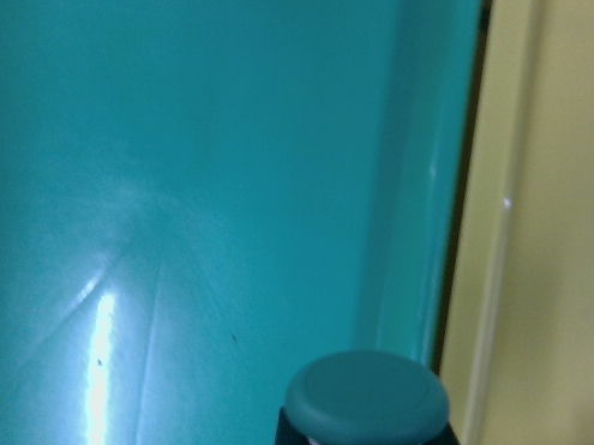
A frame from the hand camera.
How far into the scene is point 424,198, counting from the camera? 226 mm
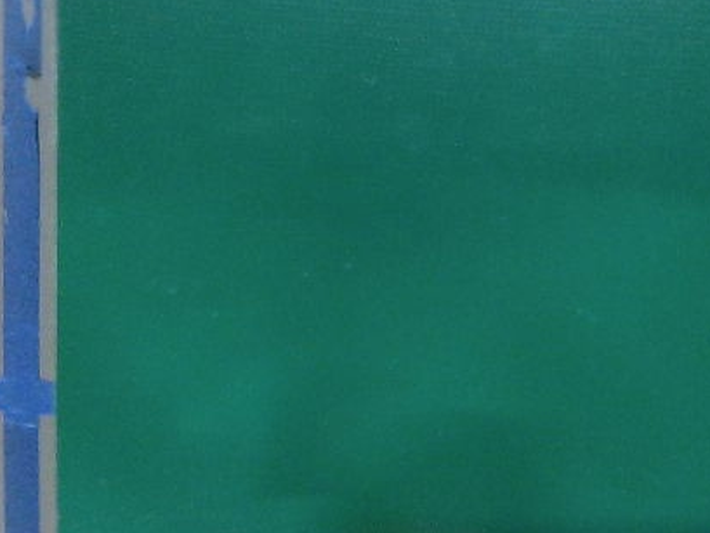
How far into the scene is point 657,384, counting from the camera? 146 mm
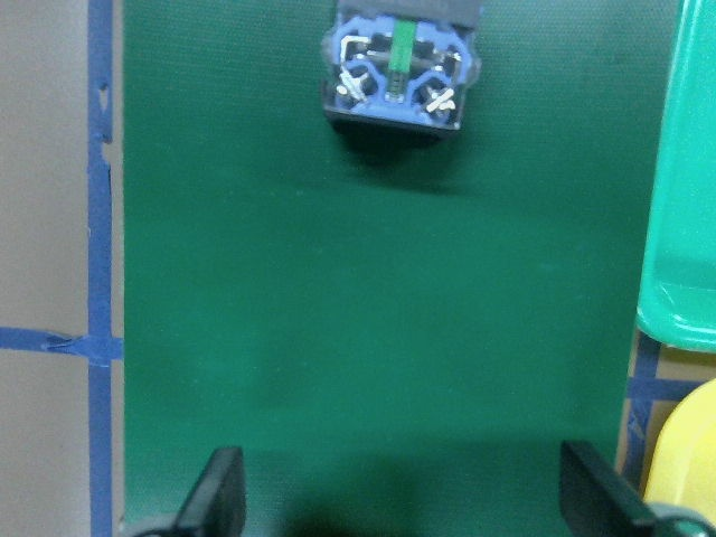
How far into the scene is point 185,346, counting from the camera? 152 mm
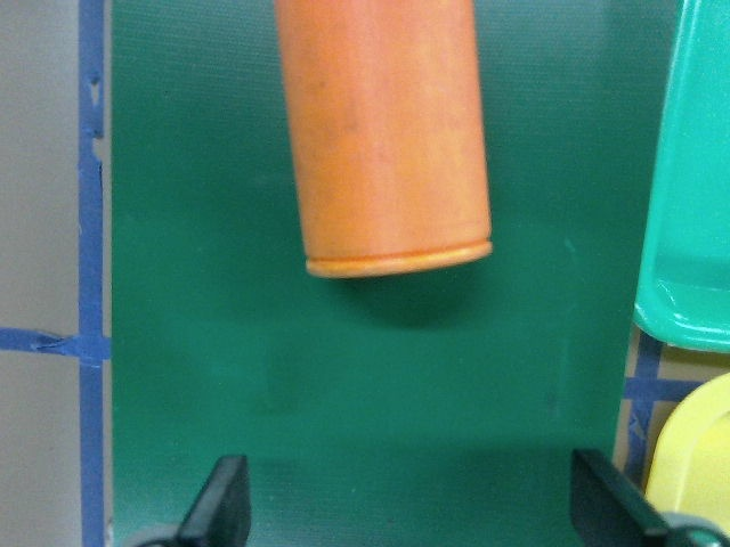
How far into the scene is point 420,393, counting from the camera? 154 mm
